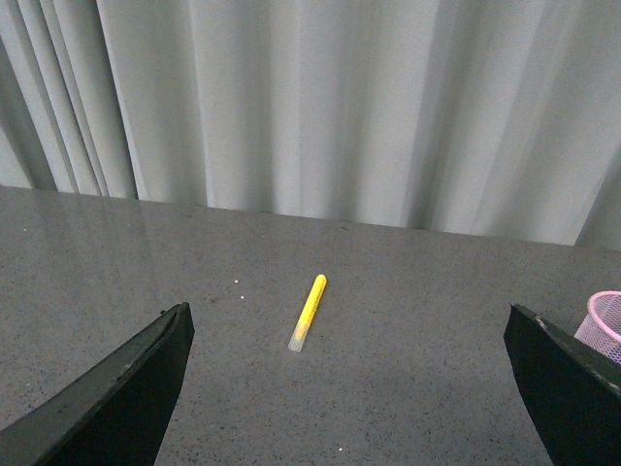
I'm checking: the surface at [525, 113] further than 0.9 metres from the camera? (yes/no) no
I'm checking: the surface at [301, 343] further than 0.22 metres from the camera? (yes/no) yes
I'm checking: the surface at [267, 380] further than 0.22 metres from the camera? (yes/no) yes
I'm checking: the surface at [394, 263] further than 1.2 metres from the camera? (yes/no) no
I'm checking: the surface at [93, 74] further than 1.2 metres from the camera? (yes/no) no
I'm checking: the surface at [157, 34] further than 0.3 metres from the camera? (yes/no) yes
